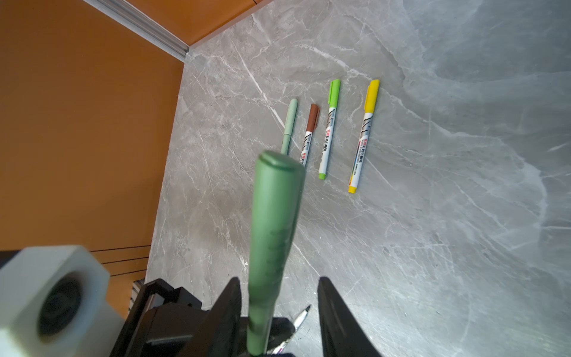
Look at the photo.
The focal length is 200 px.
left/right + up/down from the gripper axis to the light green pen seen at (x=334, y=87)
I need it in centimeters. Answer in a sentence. It's 7.9 cm to the right and 6.3 cm up in the gripper's frame.
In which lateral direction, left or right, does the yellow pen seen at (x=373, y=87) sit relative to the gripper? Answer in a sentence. Aligning the TCP with the yellow pen seen at (x=373, y=87) requires a shift to the right.
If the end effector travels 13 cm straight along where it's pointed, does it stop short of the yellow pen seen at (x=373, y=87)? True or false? True.
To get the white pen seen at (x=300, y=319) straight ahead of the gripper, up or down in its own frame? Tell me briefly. Move the gripper down.
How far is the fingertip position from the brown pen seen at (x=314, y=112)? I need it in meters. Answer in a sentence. Distance from the claw tips to the brown pen seen at (x=314, y=112) is estimated at 0.266 m.
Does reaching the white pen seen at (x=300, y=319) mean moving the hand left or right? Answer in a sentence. The white pen seen at (x=300, y=319) is positioned to the gripper's right.
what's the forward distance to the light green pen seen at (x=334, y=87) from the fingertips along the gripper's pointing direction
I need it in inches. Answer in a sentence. The approach-axis offset between the TCP and the light green pen seen at (x=334, y=87) is 10.2 in.
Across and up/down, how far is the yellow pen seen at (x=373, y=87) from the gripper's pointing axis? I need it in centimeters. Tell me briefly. You'd move 12.2 cm to the right and 6.6 cm up.
